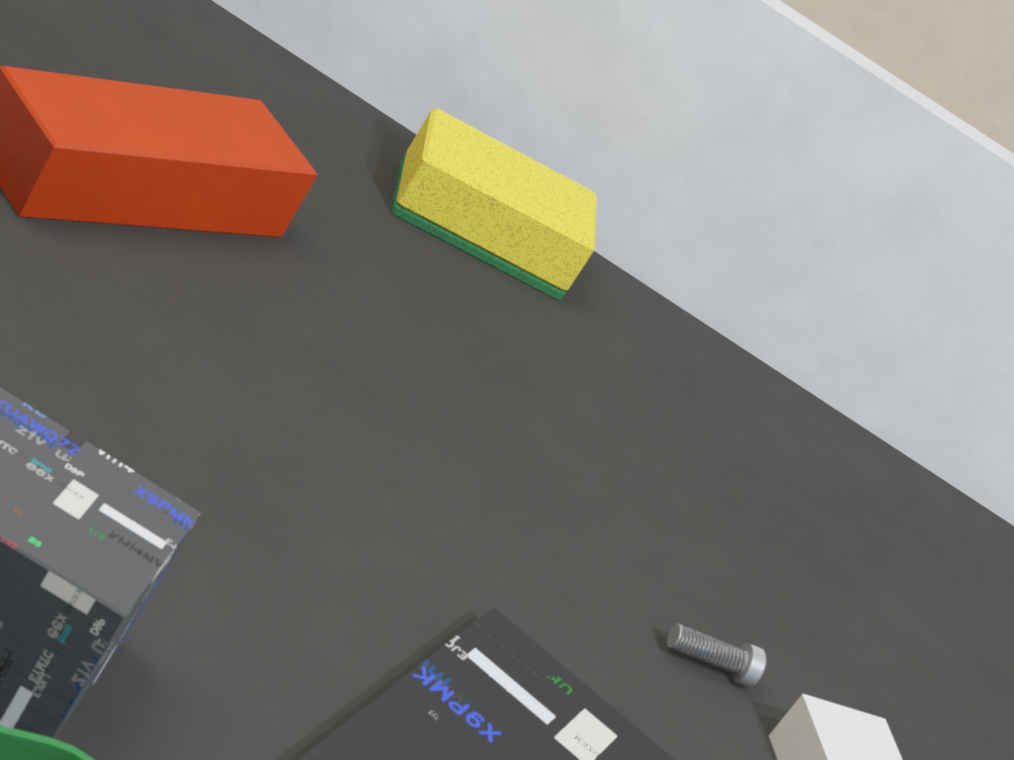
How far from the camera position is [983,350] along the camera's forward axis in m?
1.311

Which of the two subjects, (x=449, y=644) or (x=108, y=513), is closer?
(x=108, y=513)

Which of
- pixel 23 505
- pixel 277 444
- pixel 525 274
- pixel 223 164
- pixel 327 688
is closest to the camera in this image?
pixel 23 505

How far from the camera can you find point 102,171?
3.406 ft

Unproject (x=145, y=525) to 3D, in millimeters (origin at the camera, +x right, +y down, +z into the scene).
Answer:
(-124, 50, 788)

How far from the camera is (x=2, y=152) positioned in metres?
1.039

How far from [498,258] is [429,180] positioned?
2.30 inches

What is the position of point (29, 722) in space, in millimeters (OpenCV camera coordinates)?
(-160, 115, 773)

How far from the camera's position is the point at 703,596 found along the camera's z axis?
3.544 feet

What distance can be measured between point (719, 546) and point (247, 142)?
0.302m

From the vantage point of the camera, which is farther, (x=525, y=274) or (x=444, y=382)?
(x=525, y=274)

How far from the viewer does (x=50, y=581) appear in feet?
2.450

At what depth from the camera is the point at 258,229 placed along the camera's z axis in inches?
44.28

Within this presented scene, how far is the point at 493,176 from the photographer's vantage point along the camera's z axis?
4.033 feet

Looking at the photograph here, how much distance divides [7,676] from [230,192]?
0.380 m

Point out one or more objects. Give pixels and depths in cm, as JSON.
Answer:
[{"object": "block", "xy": [146, 155], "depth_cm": 104.7}, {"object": "bolt", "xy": [720, 654], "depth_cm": 102.3}]

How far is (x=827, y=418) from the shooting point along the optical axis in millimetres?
1303

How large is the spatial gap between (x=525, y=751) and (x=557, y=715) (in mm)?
33
